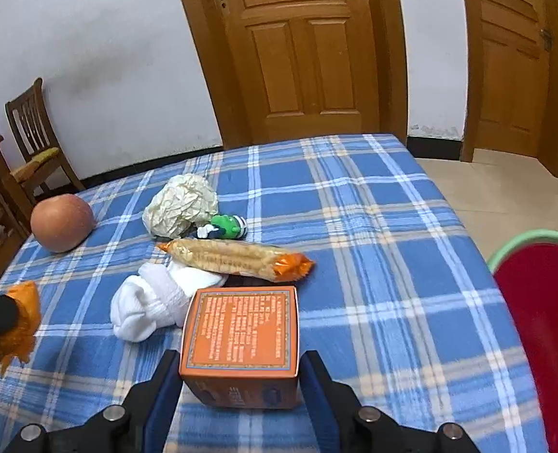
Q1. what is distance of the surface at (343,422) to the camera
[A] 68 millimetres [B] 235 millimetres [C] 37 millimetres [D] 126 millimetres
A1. A

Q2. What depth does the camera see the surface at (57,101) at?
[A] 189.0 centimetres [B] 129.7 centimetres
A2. B

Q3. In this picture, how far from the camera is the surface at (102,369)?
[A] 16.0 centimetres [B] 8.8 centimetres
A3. A

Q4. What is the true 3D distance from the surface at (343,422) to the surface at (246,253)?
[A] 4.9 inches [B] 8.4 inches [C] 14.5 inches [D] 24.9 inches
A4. A

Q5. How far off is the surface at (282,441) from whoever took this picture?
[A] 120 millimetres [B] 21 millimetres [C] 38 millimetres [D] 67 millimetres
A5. A

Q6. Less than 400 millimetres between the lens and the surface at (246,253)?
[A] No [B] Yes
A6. B

